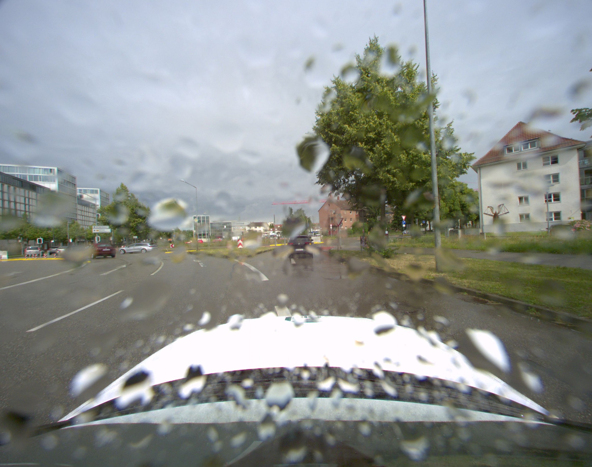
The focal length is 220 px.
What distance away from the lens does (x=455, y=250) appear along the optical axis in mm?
13904

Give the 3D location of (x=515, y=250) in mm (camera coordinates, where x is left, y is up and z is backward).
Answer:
(-11488, -989, -11829)

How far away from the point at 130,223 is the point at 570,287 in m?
60.3

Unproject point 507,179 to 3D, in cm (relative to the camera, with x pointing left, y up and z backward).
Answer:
(-3318, 832, -3544)

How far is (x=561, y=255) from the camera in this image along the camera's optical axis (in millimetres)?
9490

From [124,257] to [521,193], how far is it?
61.9m

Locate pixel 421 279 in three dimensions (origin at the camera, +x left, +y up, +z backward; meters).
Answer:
(-3.65, -1.41, -6.68)

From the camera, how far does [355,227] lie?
73032 mm

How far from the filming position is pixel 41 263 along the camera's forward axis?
22.8 metres

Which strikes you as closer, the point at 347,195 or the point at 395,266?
the point at 395,266

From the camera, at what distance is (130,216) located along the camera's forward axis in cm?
4880

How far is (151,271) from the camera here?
10945 millimetres

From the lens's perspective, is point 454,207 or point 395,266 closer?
point 395,266

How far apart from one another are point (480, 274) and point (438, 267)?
118cm

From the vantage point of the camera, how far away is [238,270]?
10331 millimetres

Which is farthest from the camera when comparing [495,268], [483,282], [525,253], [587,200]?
[587,200]

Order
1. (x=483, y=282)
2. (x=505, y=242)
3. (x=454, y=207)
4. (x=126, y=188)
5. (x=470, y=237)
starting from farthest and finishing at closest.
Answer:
1. (x=454, y=207)
2. (x=126, y=188)
3. (x=470, y=237)
4. (x=505, y=242)
5. (x=483, y=282)

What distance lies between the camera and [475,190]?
2809 inches

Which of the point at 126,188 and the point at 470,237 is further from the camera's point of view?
the point at 126,188

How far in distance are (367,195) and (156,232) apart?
7357 cm

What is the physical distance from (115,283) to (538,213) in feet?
162

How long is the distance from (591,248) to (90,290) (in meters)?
19.0

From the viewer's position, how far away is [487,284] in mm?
5388
